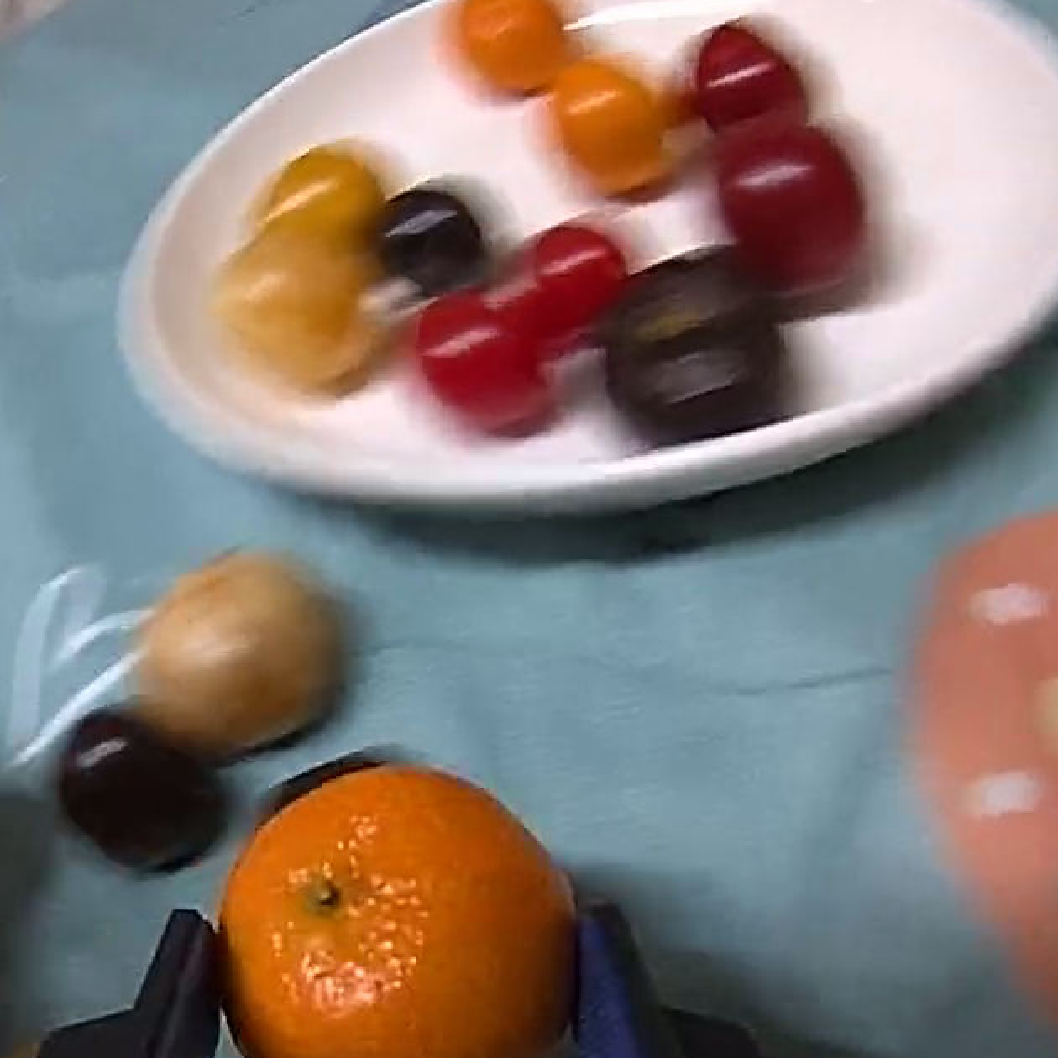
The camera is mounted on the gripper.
To reach where the large orange at (393, 924) sits, must the pale round fruit at (244, 635) move closer to the camera or farther from the camera? Return JSON. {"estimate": "closer"}
Toward the white oval plate at (989, 143) in the image: is the pale round fruit at (244, 635) moved up or down? Return JSON. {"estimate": "up"}
Horizontally, relative to the white oval plate at (989, 143), is the pale round fruit at (244, 635) left or right in the picture? Return JSON. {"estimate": "left"}
Which way across the photo must the large orange at (393, 924) be dragged so that it reaches the white oval plate at (989, 143)? Answer right or left. Return JSON. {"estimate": "right"}
Measured from the camera, is the large orange at (393, 924) farther or closer than the white oval plate at (989, 143)? Return JSON. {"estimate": "closer"}
Is the pale round fruit at (244, 635) less than 0.06 metres in width? Return JSON. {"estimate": true}
With respect to the large orange at (393, 924), does the pale round fruit at (244, 635) appear down or up in the frame? Return JSON. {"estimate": "up"}
